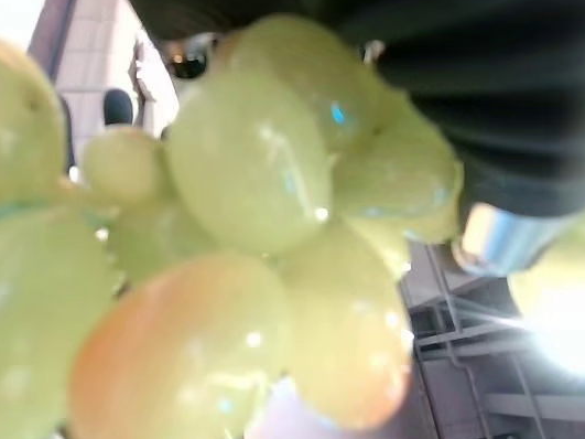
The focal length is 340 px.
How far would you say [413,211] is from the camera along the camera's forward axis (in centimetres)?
7.1

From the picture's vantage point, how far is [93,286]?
0.055m

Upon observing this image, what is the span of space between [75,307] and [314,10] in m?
0.064

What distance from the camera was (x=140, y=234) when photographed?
0.209ft

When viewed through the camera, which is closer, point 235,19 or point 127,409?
point 127,409

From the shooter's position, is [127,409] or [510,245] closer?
[127,409]

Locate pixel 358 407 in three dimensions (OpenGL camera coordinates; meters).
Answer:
(0.013, -0.036, -0.066)

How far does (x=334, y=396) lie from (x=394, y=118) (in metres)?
0.055

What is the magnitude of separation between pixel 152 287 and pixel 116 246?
0.045 ft

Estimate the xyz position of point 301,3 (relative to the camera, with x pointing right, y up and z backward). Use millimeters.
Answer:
(1, 39, -63)

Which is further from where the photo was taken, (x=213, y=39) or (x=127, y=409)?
(x=213, y=39)

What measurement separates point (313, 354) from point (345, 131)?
43mm

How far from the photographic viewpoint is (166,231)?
6.4 cm

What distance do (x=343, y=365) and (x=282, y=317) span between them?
15 mm

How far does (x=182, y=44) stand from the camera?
3.32 inches

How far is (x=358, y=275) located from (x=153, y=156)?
4.5 centimetres

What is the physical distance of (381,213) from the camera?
72mm

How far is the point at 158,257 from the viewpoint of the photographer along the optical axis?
6.4 centimetres

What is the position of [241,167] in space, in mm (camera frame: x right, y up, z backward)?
(-9, 9, -57)

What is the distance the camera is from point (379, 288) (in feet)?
0.223

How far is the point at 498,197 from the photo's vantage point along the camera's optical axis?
0.067m
